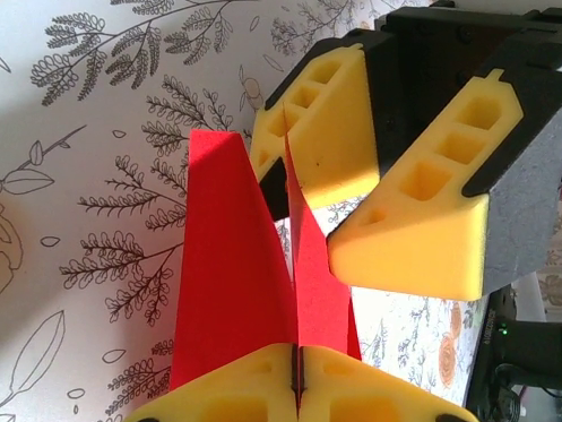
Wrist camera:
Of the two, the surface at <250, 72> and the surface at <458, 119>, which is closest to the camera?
I'd say the surface at <458, 119>.
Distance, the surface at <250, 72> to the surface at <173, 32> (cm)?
Close to 4.0 centimeters.
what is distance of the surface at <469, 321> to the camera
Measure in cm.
That's 40.0 centimeters.
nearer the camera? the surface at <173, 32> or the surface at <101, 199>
The surface at <101, 199> is closer to the camera.
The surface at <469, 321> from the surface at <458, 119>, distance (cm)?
About 34.0 centimeters.
